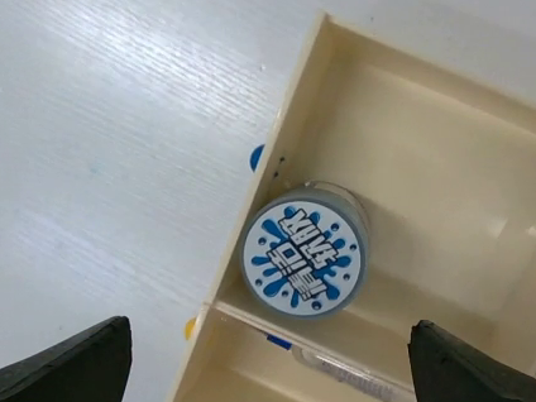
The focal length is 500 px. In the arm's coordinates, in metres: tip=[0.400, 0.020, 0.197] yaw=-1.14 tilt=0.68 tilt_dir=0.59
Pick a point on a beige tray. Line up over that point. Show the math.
Beige tray: at (499, 206)
Where the gripper would land: (302, 264)
Gap right in the image ~ 0.109 m
Gap up in the image ~ 0.025 m
Image right, in the arm's axes = (cos(yaw), sin(yaw)) = (cos(-1.14), sin(-1.14)) = (0.418, -0.909)
Image up, in the arm's axes = (-sin(yaw), cos(yaw)) = (0.909, 0.418)
Move = gap right * image right + gap up * image up = 0.109 * (0.418, -0.909) + 0.025 * (0.909, 0.418) = (0.068, -0.089) m
New position = tip + move = (0.400, 0.020) + (0.068, -0.089) = (0.468, -0.069) m
Length of the move = sqrt(0.068**2 + (-0.089)**2) = 0.112 m
Lined up already (within 0.02 m)? 0.112 >= 0.02, so no
